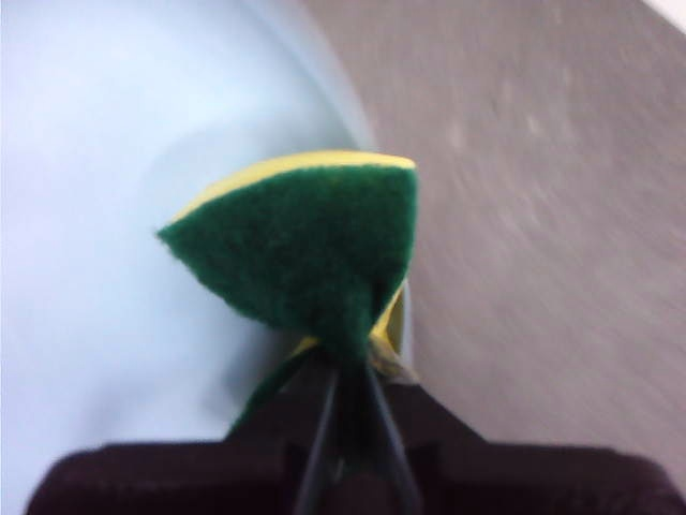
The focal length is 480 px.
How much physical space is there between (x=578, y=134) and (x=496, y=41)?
0.117 metres

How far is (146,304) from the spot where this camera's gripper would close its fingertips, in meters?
0.191

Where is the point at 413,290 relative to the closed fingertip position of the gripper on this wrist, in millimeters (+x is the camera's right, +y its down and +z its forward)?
(44, -1, 210)

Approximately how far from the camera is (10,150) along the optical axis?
269 mm

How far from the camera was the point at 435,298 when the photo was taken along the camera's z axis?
0.348 metres

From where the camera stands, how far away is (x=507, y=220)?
0.394 metres

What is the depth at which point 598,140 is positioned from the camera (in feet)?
1.529

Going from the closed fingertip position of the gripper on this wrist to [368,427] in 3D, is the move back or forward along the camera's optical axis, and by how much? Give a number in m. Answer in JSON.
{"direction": "back", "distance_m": 0.030}

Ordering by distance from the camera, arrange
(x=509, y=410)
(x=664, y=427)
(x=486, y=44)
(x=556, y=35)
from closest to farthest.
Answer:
(x=509, y=410), (x=664, y=427), (x=486, y=44), (x=556, y=35)

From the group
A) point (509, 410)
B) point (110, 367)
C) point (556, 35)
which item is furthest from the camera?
point (556, 35)

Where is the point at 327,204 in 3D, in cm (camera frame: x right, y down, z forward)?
(-0.7, -1.4, 13.1)

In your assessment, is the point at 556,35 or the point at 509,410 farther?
the point at 556,35

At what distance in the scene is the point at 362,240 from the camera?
5.22 inches

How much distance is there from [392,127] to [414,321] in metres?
0.156

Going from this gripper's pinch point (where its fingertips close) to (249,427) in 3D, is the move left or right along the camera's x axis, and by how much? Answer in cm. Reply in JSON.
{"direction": "left", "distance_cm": 1.8}

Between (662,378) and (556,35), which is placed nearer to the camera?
(662,378)

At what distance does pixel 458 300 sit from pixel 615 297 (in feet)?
0.502

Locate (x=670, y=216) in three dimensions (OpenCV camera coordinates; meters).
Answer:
(0.306, -0.038, 0.466)

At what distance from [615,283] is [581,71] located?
0.737 feet

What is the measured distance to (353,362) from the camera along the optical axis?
115 millimetres

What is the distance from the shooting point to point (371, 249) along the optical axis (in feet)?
0.438

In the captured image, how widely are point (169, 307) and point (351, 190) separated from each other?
0.194 meters

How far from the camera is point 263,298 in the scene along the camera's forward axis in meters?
0.132

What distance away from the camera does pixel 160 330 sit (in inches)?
11.14

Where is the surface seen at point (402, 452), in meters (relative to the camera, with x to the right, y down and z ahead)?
(0.008, 0.031, 0.076)

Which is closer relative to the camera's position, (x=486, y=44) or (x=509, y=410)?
(x=509, y=410)

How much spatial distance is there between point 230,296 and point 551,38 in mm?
478
